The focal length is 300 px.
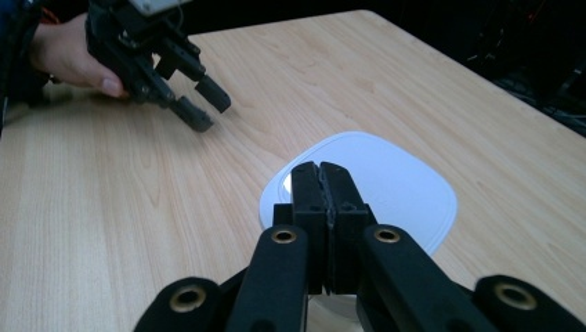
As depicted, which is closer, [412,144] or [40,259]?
[40,259]

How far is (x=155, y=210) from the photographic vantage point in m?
0.261

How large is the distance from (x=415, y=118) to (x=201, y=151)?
10.24 inches

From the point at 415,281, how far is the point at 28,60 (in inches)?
15.89

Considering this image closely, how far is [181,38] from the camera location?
306 mm

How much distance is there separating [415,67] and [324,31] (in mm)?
175

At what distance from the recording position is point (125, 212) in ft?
0.846

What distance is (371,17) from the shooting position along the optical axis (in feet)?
1.938

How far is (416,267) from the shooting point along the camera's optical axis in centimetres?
6.0

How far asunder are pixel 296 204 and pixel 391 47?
49.9 centimetres

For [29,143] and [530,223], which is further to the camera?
[29,143]

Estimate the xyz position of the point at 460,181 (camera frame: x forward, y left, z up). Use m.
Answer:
(0.304, -0.171, -0.017)

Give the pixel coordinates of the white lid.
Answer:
(387, 187)

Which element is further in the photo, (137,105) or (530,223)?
(137,105)

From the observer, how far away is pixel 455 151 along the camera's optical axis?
13.22 inches

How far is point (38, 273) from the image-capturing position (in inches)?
8.61

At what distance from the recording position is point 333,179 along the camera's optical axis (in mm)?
98

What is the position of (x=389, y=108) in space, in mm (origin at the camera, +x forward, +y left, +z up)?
(386, -124, 73)
